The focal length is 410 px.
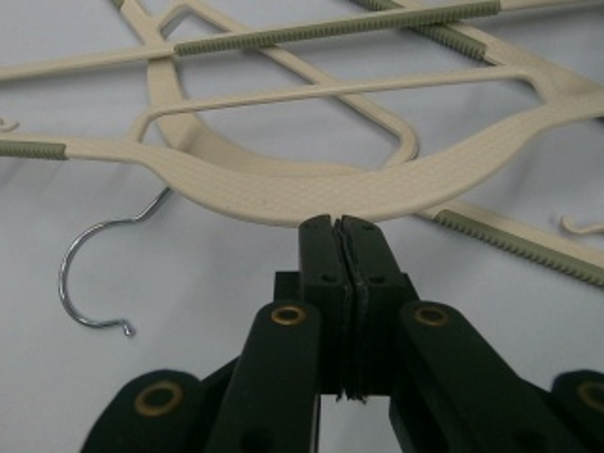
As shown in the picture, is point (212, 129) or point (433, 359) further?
point (212, 129)

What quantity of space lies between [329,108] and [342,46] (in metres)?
0.035

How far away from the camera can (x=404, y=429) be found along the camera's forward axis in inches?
2.81

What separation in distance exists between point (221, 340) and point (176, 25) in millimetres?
168

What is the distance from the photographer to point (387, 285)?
0.245 feet

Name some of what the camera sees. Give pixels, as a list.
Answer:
- top hanger (272, 193)

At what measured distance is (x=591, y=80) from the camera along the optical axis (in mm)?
170

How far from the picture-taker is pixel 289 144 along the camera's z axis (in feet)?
0.606

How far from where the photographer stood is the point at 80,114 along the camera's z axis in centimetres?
20.9

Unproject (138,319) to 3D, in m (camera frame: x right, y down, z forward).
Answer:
(-0.068, 0.039, 0.168)

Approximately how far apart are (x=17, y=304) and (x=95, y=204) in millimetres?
55

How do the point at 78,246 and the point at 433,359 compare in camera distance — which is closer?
the point at 433,359

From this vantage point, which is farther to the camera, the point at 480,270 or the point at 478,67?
the point at 478,67

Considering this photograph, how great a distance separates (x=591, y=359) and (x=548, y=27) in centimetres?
14.3

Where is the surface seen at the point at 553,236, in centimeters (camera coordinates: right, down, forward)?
(9.3, 0.4, 15.2)

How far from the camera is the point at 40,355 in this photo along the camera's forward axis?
0.169 metres

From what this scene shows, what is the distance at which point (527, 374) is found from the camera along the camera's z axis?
14.2 cm

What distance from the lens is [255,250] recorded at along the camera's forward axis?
0.561 ft
